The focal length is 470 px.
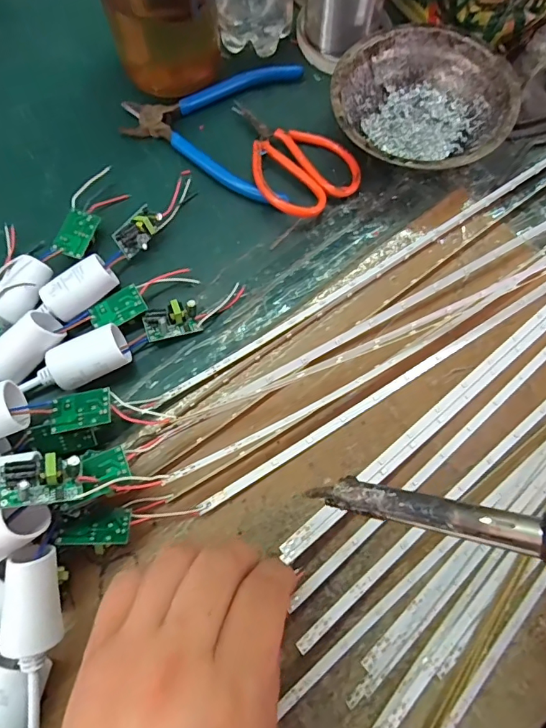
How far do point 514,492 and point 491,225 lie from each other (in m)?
0.186

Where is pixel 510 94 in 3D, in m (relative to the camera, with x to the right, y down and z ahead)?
(0.166, -0.188, 0.327)

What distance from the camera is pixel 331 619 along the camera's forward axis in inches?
9.37

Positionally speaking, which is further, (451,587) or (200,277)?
(200,277)

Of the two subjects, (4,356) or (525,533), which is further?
(4,356)

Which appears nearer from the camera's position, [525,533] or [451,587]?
[525,533]

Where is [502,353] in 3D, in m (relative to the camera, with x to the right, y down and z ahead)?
(0.148, -0.007, 0.303)

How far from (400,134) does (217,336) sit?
0.208m

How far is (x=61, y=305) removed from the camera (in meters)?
0.292

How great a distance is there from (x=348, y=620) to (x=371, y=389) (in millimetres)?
132

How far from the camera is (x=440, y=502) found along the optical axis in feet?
0.642

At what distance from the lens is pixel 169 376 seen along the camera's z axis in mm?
303

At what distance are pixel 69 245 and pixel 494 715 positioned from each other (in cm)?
37.1

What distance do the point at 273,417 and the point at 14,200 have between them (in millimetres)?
251

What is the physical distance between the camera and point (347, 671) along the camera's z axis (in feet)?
0.821

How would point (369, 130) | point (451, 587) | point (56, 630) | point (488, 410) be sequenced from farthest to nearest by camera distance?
point (369, 130), point (488, 410), point (451, 587), point (56, 630)

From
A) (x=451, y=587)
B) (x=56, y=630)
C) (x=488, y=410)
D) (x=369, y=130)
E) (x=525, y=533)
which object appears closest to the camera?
(x=525, y=533)

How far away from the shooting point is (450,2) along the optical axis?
0.362m

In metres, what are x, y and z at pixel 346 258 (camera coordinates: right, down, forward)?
(0.052, -0.075, 0.331)

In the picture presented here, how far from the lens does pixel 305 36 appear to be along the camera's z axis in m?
0.393

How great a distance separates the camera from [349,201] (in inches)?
13.73

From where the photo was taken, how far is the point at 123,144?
1.177 feet

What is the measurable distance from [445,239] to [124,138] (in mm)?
253
